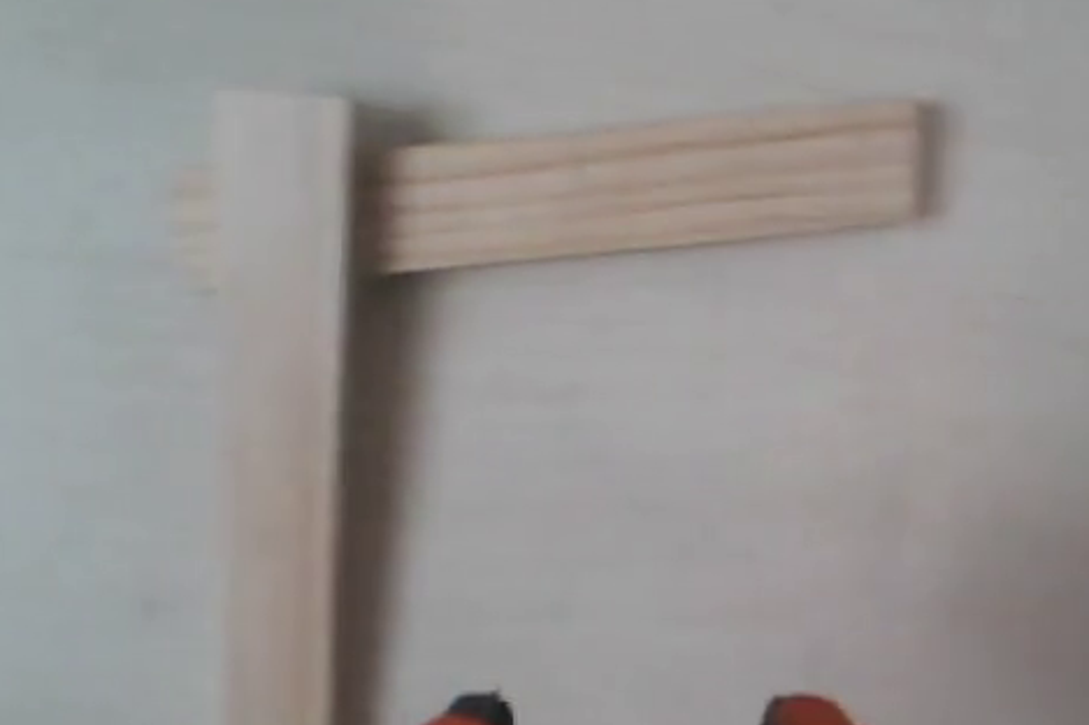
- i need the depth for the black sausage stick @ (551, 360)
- I can't spot any black sausage stick.
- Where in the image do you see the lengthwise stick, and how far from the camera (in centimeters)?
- (284, 431), 16.9 cm
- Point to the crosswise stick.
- (642, 180)
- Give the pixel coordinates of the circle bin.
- I can't spot any circle bin.
